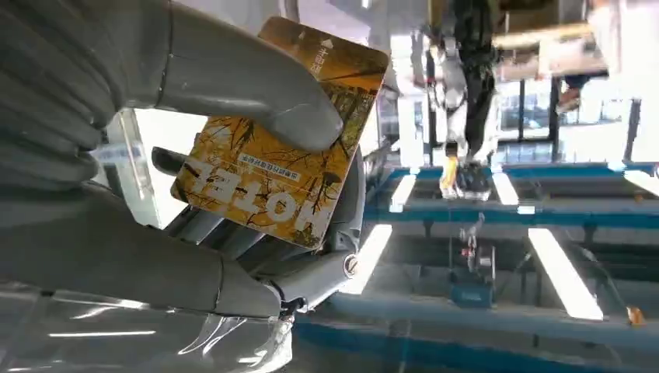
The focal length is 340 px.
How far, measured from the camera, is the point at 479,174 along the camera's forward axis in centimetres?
202.2

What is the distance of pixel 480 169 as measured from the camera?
201.1 cm

